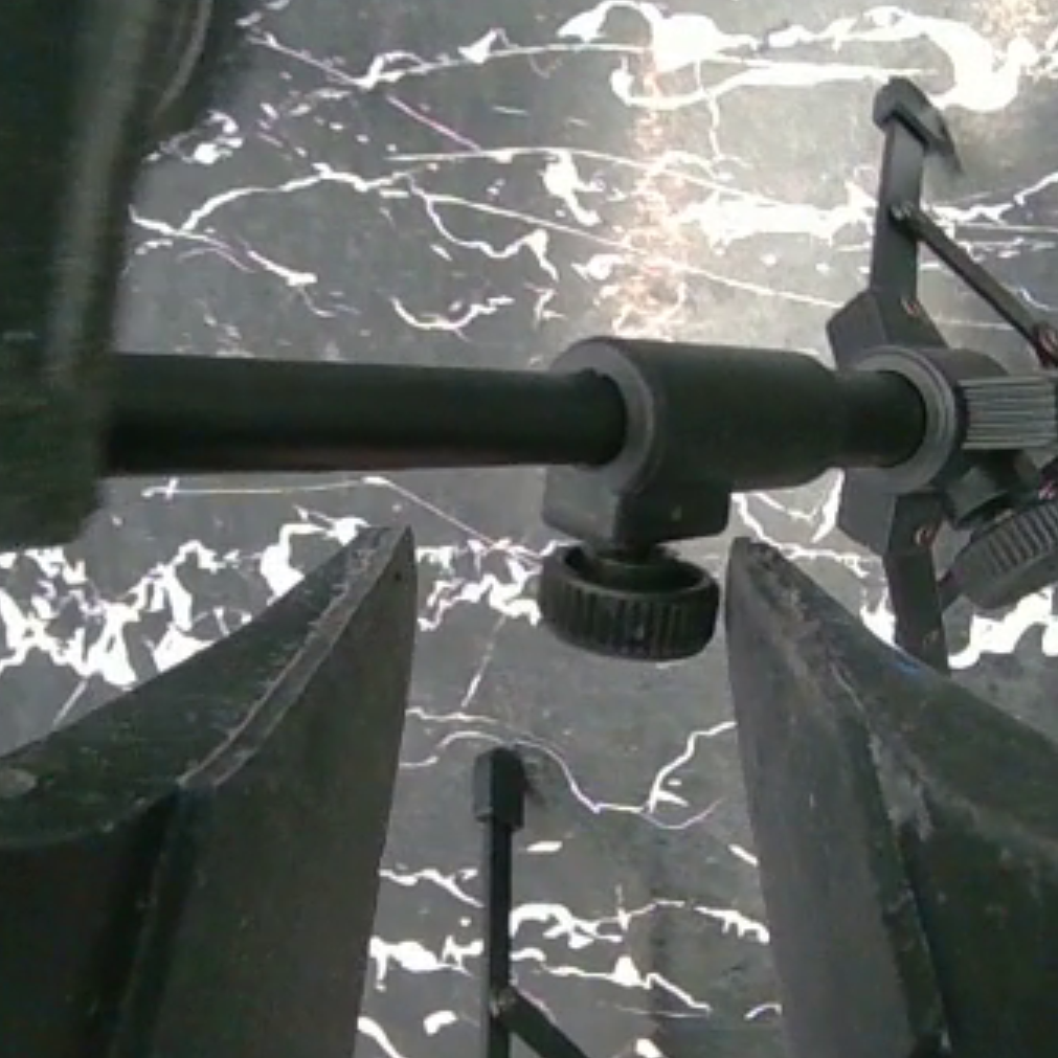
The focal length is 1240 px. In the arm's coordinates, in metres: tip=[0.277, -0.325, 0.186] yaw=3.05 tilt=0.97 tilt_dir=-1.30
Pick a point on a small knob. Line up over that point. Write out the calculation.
Small knob: at (638, 607)
Going straight down, the gripper lands at: (567, 565)
Error right in the picture ≈ 0.012 m
Error up in the picture ≈ -0.004 m
Picture right, in the arm's axes = (cos(yaw), sin(yaw)) = (cos(3.05), sin(3.05)) = (-0.996, 0.091)
Picture up, in the arm's axes = (-sin(yaw), cos(yaw)) = (-0.091, -0.996)
Move = error right × picture right + error up × picture up = 0.012 × (-0.996, 0.091) + (-0.004) × (-0.091, -0.996) = (-0.012, 0.005) m
Goal = tip + move = (0.277, -0.325) + (-0.012, 0.005) = (0.265, -0.320) m
Distance to move = √((-0.012)² + 0.005²) = 0.013 m
Already lined up (within 0.02 m)? 0.013 < 0.02, so yes
